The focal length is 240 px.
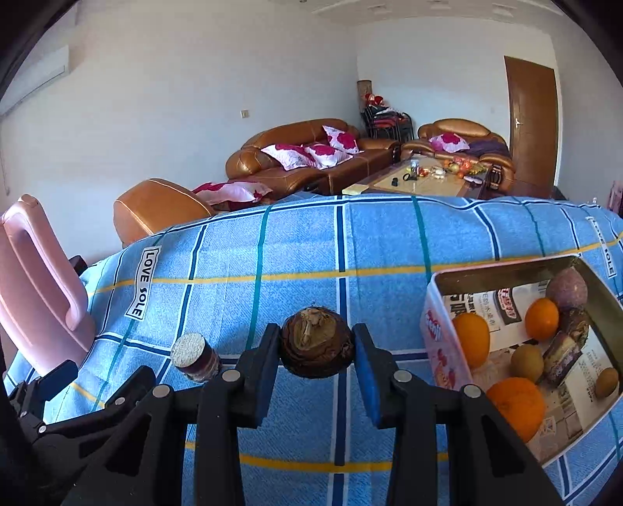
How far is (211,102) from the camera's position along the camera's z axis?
1.776m

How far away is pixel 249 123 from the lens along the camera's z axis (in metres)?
2.182

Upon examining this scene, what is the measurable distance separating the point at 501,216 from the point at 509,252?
44mm

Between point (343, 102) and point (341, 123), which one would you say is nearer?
point (341, 123)

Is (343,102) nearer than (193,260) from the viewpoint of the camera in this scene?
No

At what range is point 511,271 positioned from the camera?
15.5 centimetres

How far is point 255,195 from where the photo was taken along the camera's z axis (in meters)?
1.269

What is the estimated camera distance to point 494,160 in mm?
2042

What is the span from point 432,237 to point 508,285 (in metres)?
0.089

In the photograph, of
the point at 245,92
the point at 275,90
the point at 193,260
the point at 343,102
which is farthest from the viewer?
the point at 343,102

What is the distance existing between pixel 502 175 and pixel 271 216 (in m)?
3.091

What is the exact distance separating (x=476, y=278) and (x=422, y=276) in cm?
5.0

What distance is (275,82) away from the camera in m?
2.197

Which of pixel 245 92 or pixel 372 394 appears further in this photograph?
pixel 245 92

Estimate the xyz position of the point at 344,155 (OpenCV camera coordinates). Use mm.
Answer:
(313, -1170, 2293)

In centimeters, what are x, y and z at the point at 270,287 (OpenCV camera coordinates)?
(-4.0, 1.8, 21.5)

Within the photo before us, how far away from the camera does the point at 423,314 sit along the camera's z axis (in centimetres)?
16.6

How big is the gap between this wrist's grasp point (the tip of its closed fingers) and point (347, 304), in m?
0.076

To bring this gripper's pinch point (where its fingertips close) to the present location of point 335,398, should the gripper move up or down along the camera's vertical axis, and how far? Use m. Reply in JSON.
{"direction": "down", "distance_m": 0.049}

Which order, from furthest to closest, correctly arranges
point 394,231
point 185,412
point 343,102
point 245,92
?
point 343,102 → point 245,92 → point 394,231 → point 185,412

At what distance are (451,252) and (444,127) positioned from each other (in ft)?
11.982

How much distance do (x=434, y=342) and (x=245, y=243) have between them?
19.4 centimetres

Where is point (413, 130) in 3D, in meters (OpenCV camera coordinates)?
(1.661, -2.293, 3.265)

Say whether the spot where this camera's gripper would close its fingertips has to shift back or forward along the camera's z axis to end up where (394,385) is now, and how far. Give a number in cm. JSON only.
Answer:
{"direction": "back", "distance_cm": 6.1}

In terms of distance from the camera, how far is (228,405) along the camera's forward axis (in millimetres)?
60

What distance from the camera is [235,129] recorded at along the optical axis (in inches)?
82.54

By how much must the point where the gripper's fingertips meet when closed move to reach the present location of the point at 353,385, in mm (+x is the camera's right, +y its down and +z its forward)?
(26, 43, 17)
